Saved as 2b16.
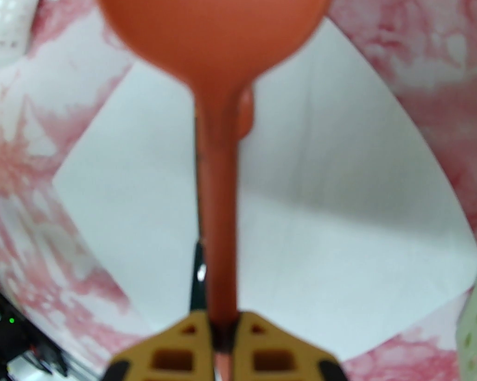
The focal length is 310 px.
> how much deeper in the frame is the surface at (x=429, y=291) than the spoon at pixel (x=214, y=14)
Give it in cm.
7.4 cm
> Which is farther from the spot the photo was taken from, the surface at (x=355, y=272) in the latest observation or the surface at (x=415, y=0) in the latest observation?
the surface at (x=355, y=272) in the latest observation
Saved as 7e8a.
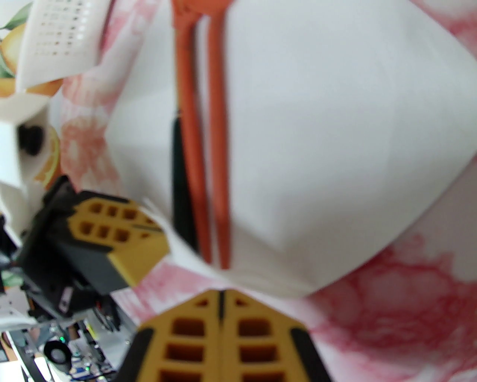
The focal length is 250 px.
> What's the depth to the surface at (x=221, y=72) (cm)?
10.8 cm
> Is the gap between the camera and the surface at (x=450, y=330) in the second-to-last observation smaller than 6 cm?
no
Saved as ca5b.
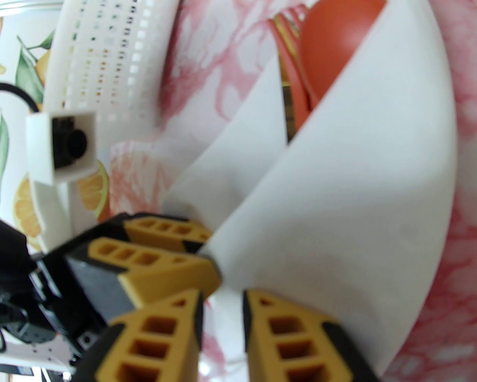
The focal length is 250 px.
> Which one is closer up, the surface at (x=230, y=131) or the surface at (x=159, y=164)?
the surface at (x=230, y=131)
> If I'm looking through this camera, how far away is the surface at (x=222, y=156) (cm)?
13.6 cm
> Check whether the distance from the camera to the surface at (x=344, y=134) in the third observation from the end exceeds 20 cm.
no
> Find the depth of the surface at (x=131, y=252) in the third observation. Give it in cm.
10.6 cm
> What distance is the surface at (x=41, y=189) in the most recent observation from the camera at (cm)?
12.4 cm
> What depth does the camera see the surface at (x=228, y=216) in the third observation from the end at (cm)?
6.5 cm
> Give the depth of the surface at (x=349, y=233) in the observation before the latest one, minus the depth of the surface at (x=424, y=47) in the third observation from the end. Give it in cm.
-2.1 cm
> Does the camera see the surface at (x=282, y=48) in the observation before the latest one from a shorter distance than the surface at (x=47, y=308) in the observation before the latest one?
yes
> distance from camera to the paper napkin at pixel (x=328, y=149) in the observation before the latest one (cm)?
8.0 cm
